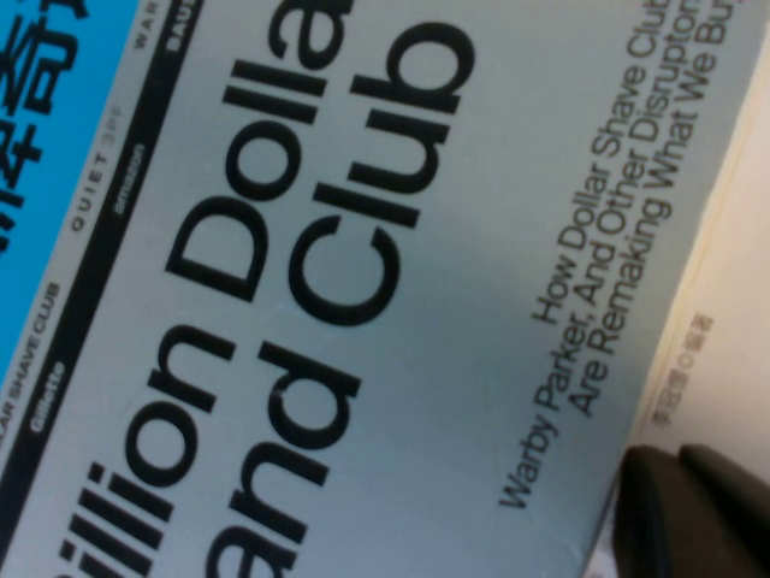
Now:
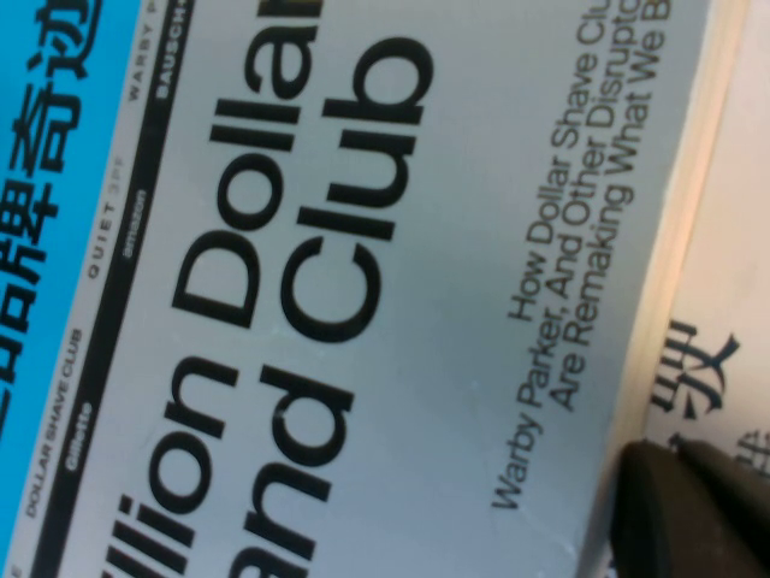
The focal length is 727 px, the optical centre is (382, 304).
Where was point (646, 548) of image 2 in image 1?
on the gripper
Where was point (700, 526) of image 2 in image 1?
on the gripper
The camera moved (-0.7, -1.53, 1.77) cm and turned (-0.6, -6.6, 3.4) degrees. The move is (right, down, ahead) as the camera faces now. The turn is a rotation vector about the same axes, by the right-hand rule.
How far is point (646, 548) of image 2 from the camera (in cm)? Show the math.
Match in image 1: it moves with the camera, so can't triangulate
Depth by eye ≈ 9.6 cm
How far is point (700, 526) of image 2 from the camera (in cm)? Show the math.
Match in image 1: it moves with the camera, so can't triangulate
Depth by eye ≈ 8.9 cm
